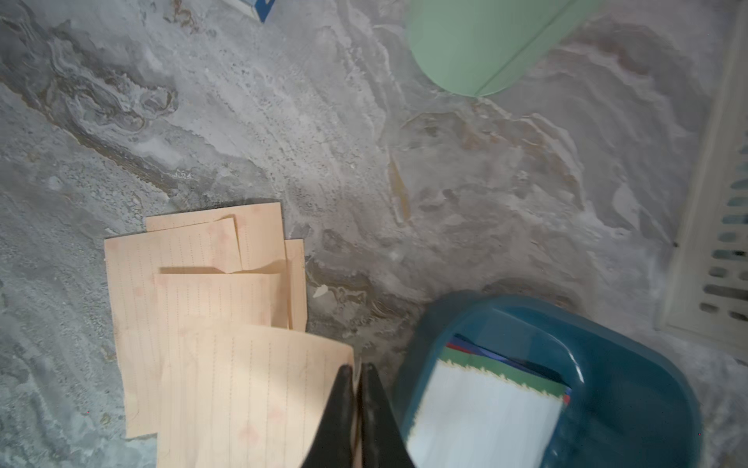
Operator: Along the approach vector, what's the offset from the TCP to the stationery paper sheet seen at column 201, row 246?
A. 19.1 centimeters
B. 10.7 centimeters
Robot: B.
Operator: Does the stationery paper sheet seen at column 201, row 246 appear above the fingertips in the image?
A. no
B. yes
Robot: B.
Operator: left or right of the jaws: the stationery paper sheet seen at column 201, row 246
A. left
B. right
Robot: A.
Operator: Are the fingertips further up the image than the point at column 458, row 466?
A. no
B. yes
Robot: B.
